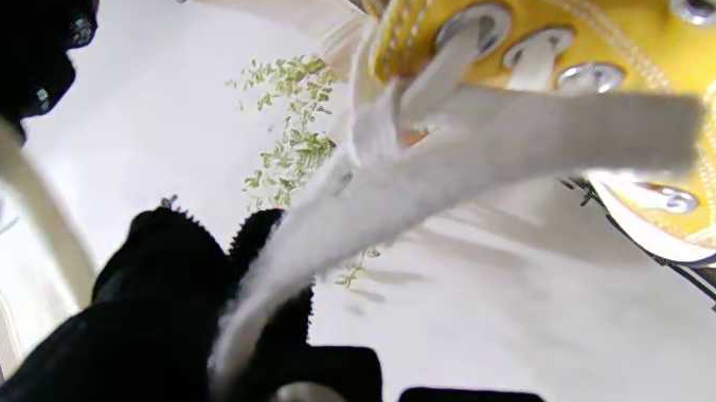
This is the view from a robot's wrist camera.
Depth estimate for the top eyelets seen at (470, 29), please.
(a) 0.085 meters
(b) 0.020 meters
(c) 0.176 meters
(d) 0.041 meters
a
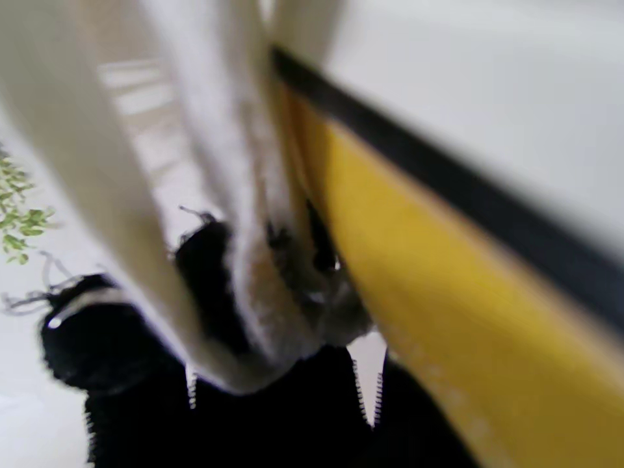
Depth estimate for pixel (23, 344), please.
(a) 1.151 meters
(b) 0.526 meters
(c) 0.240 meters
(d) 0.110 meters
c
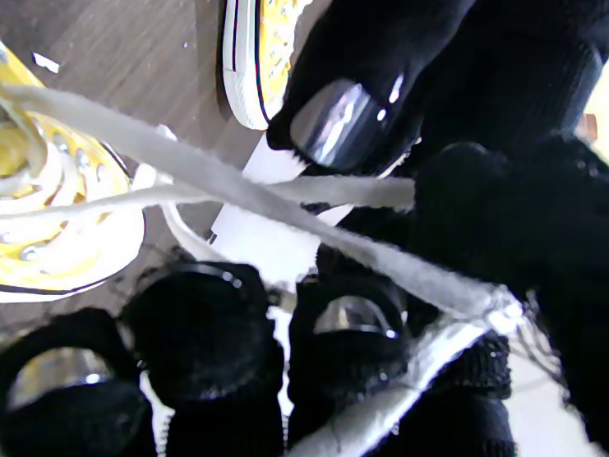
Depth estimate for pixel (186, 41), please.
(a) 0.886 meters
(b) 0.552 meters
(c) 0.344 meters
c
